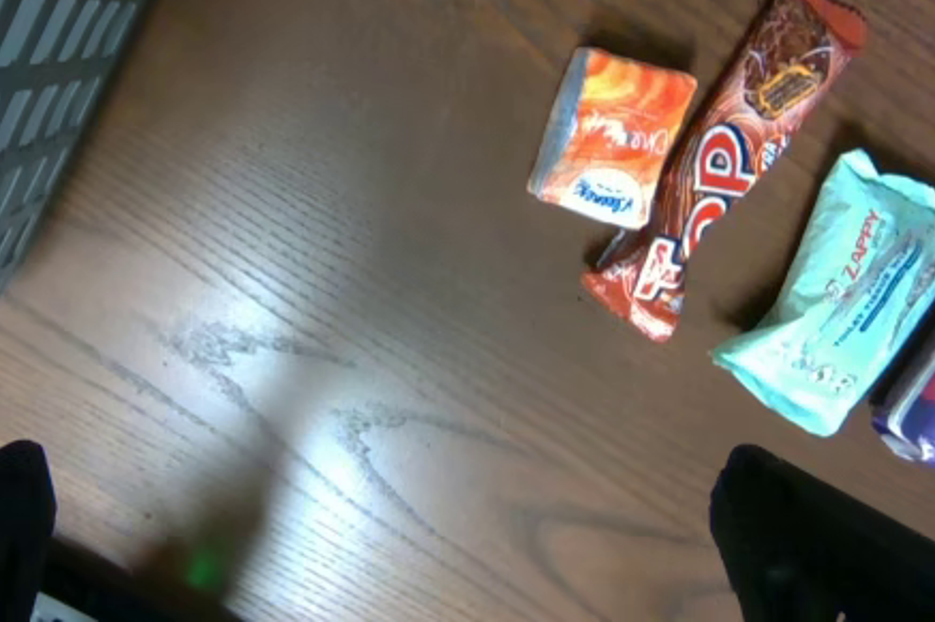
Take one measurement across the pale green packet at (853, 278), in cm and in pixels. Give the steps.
Actual size ≈ 12.3 cm
Edges: (771, 405), (916, 183)
Size in the image = √((916 - 771)² + (405 - 183)²) = 265 px
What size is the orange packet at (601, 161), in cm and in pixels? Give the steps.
Actual size ≈ 7.2 cm
Edges: (582, 215), (636, 62)
Size in the image = √((636 - 582)² + (215 - 62)²) = 162 px
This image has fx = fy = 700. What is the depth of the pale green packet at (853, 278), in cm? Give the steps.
Depth = focal length × actual size / size in the image = 700 × 12.3 / 265 = 32.5 cm
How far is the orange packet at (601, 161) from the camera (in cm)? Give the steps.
Depth = focal length × actual size / size in the image = 700 × 7.2 / 162 = 31.1 cm
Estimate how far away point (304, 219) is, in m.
0.364
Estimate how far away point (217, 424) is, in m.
0.394
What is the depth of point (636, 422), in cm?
37.6
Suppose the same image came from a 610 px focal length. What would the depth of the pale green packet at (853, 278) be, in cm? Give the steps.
Depth = focal length × actual size / size in the image = 610 × 12.3 / 265 = 28.3 cm
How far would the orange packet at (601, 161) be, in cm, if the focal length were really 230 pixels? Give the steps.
Depth = focal length × actual size / size in the image = 230 × 7.2 / 162 = 10.2 cm
